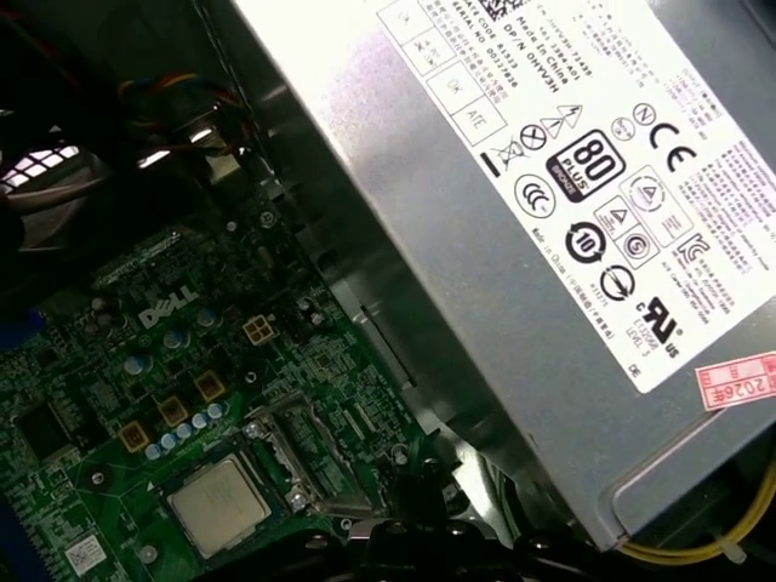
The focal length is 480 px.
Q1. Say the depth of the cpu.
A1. about 19.7 cm

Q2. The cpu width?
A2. about 3.2 cm

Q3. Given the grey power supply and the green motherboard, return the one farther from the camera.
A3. the green motherboard

